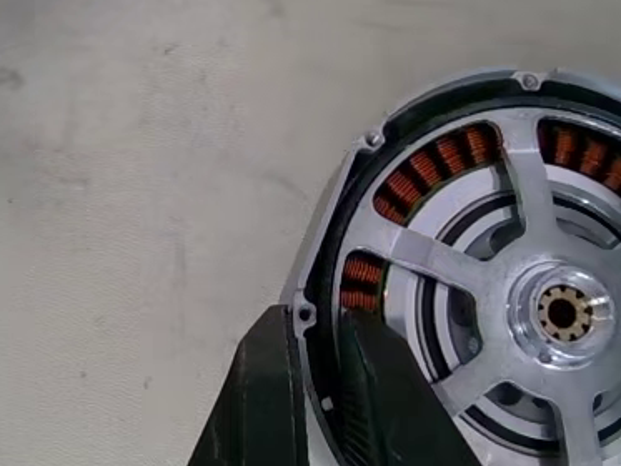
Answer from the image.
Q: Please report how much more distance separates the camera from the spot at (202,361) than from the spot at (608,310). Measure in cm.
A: 5.6 centimeters
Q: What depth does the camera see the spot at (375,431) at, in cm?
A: 7.4 centimeters
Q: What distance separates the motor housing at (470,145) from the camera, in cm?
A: 11.4 centimeters
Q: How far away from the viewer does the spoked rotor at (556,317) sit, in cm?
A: 10.3 centimeters
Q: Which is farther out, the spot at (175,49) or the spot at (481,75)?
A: the spot at (175,49)
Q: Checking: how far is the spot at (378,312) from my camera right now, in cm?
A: 10.6 centimeters
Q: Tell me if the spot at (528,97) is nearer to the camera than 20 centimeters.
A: yes
